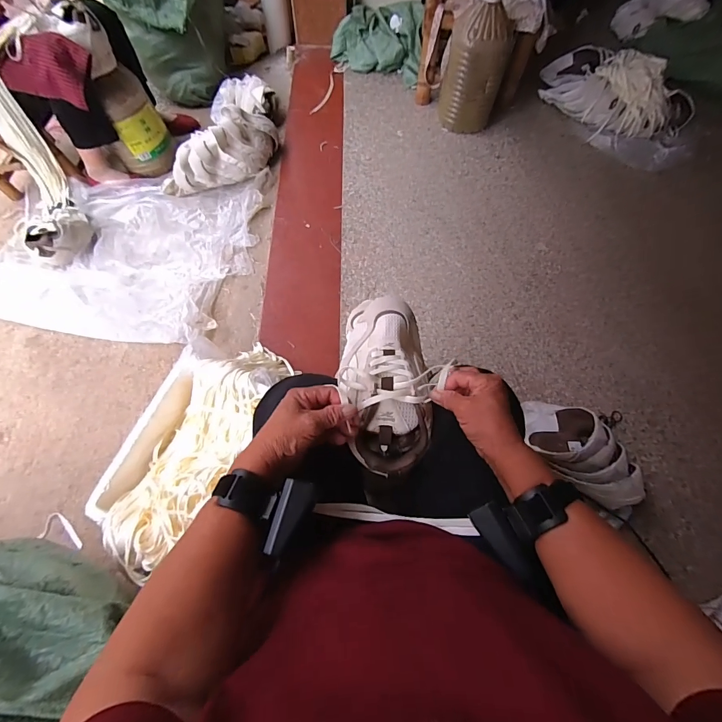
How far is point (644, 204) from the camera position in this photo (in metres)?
1.19

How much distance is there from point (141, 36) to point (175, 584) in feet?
5.72

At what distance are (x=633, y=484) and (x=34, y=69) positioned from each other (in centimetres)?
169.6

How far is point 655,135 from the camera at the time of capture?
1.28m

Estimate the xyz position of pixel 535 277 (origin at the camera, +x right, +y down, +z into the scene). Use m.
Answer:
(0.522, -0.251, 1.085)

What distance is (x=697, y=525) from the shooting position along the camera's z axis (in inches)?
31.20

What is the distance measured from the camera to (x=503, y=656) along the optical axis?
0.25 meters

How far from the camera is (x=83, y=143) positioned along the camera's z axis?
45.04 inches

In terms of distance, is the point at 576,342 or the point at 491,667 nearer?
the point at 491,667

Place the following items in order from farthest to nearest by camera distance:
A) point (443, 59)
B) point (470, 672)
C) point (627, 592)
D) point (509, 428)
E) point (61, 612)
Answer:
point (443, 59)
point (61, 612)
point (509, 428)
point (627, 592)
point (470, 672)

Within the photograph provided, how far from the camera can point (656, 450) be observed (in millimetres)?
863

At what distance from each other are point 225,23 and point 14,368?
5.291ft

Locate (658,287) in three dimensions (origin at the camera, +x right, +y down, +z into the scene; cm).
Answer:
(89.6, -22.4, 108.6)

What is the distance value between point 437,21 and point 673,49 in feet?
3.94

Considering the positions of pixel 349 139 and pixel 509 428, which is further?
pixel 349 139

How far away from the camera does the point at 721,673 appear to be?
242 mm

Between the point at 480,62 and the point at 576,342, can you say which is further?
the point at 480,62

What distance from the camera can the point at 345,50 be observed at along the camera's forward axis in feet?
4.80

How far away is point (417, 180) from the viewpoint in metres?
1.25

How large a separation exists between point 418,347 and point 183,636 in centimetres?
38.7

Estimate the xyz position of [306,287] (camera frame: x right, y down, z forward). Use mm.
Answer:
(-152, -212, 1054)

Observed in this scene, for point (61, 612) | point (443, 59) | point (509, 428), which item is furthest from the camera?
point (443, 59)

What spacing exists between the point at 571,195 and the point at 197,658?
4.882 ft
